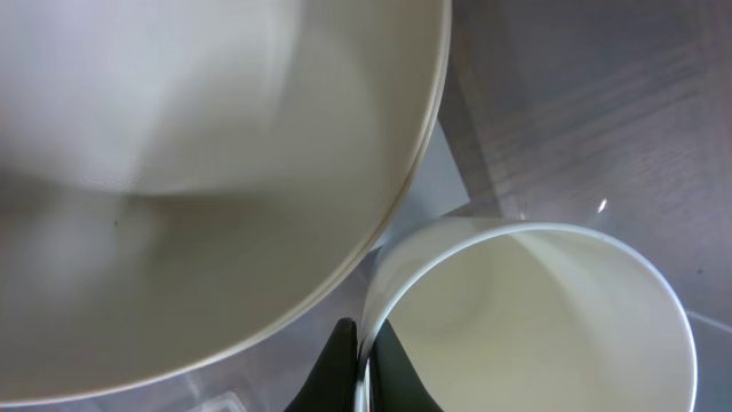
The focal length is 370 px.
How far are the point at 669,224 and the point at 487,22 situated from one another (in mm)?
153

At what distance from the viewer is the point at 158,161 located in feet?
0.478

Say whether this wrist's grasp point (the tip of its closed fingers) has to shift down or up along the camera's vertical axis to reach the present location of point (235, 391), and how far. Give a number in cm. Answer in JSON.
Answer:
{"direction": "down", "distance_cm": 6.0}

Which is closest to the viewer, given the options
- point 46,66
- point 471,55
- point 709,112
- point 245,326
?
point 245,326

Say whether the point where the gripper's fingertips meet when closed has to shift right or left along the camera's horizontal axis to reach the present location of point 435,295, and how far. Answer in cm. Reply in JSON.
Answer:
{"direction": "right", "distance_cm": 3.2}

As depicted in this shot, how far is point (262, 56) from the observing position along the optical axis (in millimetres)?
145

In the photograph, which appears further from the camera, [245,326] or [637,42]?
[637,42]

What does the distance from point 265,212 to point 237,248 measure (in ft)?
0.054

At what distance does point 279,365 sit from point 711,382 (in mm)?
274

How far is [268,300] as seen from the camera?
11.6cm

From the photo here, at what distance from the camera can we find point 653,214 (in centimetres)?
20.2

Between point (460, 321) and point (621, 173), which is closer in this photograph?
point (460, 321)

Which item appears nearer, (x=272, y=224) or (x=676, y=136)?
(x=272, y=224)

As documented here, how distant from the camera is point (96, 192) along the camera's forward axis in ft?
0.440

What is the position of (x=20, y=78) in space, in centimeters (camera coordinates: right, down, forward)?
(-12.4, -4.6, 13.1)

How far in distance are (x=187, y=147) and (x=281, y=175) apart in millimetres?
42

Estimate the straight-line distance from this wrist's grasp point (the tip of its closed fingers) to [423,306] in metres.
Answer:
0.083

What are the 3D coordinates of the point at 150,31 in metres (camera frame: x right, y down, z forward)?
(-0.081, -0.065, 0.137)

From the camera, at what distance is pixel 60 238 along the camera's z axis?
0.415ft

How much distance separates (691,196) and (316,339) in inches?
8.60

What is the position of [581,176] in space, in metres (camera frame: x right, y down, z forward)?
(0.110, -0.015, 0.190)

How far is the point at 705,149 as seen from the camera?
0.198 metres

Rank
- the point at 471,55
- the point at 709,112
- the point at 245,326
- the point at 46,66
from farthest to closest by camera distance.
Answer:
the point at 709,112, the point at 471,55, the point at 46,66, the point at 245,326

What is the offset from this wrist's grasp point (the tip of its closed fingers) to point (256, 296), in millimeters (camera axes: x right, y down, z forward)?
(-34, -5, 23)

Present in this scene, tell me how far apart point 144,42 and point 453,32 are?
0.412 ft

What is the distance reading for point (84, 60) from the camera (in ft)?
0.443

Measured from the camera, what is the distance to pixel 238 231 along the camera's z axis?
13.8cm
